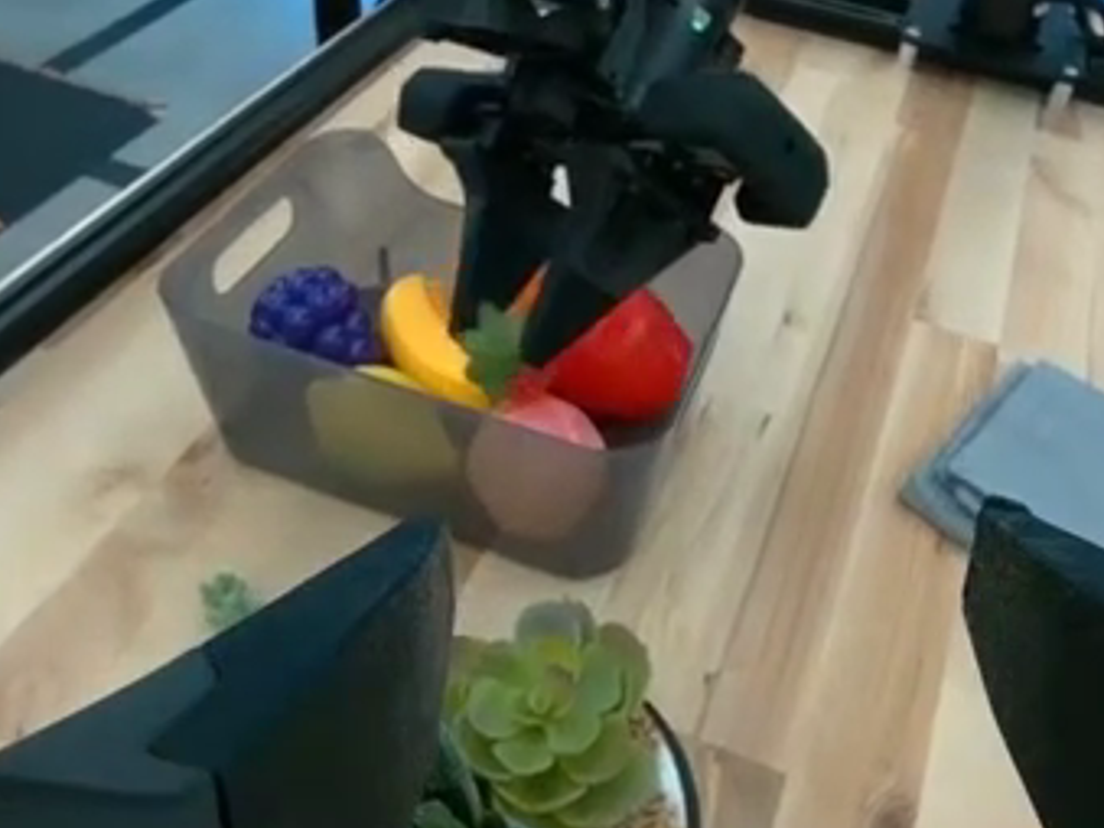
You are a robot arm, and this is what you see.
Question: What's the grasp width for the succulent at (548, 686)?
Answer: 54 mm.

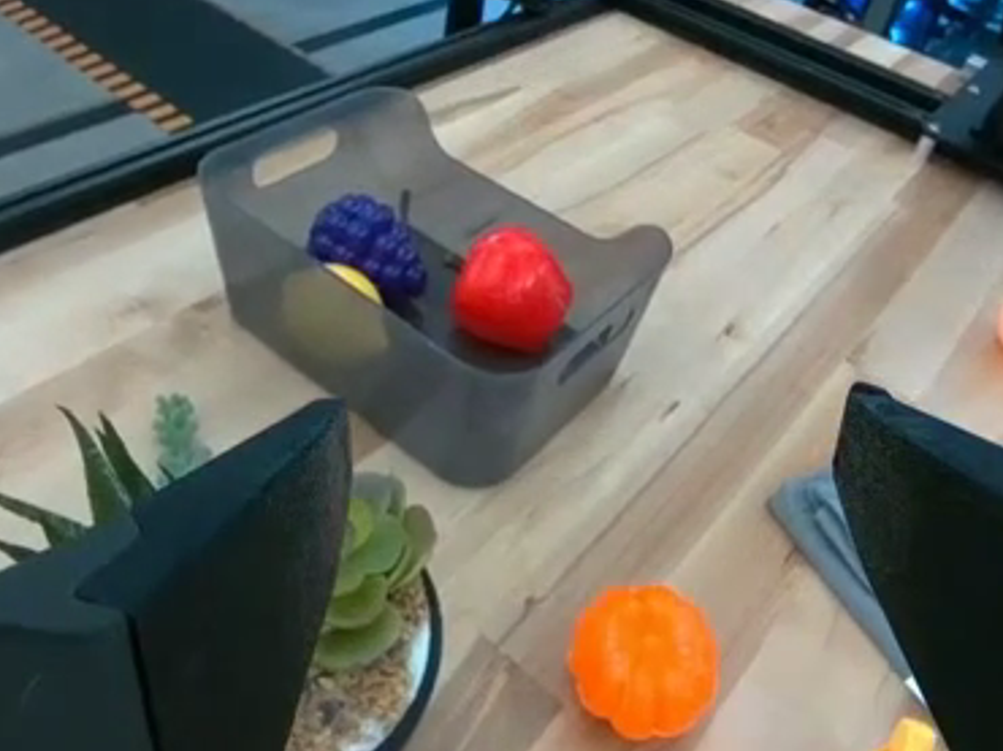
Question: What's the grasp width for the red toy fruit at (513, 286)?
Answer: 55 mm.

